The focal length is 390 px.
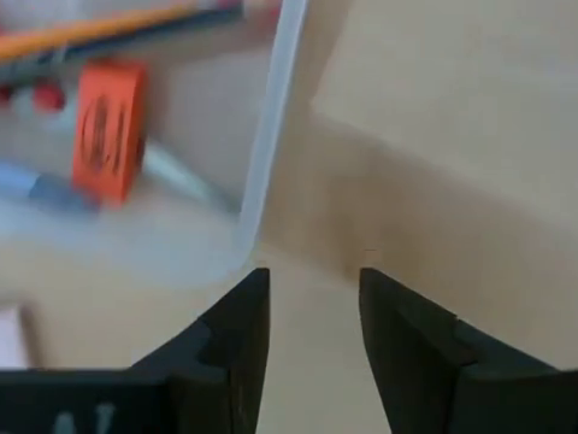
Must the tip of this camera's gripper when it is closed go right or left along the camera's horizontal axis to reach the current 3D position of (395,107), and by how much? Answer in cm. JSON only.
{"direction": "right", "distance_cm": 2.6}

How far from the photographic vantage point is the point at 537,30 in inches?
4.58

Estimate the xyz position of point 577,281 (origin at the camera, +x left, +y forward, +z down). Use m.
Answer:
(-0.090, 0.121, 0.020)

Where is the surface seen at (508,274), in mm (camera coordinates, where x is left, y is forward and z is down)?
(-70, 124, 18)

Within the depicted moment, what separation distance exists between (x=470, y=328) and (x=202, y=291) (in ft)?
0.330

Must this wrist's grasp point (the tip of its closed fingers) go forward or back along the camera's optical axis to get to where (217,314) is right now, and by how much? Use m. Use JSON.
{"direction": "back", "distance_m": 0.038}

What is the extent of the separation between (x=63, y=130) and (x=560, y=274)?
0.601 feet

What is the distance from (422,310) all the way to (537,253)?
0.230ft

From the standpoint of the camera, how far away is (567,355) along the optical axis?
0.123 metres

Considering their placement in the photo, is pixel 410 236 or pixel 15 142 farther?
pixel 15 142

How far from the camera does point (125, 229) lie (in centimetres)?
14.9

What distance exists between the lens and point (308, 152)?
0.433ft

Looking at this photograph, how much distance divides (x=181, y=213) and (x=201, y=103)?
41mm

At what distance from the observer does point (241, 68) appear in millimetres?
132

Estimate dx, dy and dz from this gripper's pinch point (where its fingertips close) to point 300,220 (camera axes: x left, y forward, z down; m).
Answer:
(0.005, 0.026, -0.017)

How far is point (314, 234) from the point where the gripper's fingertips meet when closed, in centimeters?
2.8

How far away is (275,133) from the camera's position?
133 millimetres

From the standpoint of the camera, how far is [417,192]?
0.127 m

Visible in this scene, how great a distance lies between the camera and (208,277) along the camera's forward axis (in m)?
0.144

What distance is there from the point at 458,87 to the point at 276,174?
64 millimetres

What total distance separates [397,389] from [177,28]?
0.414ft

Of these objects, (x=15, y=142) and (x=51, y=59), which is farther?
(x=15, y=142)

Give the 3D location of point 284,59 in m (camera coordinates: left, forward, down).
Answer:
(0.001, 0.128, -0.052)

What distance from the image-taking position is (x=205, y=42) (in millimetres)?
133
